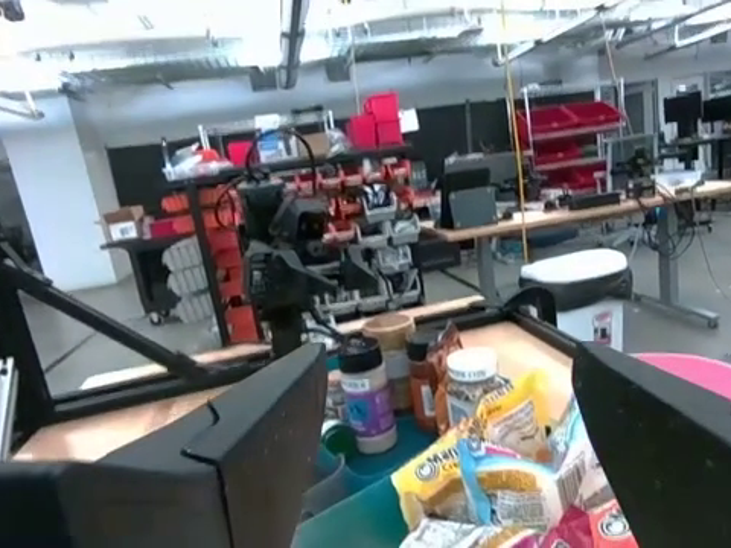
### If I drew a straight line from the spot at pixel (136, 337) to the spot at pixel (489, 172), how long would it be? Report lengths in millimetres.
1950 millimetres or so.

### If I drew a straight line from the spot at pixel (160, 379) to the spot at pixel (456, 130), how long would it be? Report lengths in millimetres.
4378 millimetres or so.

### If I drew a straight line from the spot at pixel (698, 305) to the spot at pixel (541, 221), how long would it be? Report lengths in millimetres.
1336 millimetres or so.

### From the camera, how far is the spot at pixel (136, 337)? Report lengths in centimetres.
Depth: 72.1 centimetres.

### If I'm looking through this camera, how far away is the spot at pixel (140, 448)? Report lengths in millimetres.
Around 64 millimetres.

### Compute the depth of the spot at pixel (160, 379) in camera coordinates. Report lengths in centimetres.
Somewhere near 76.9 centimetres.

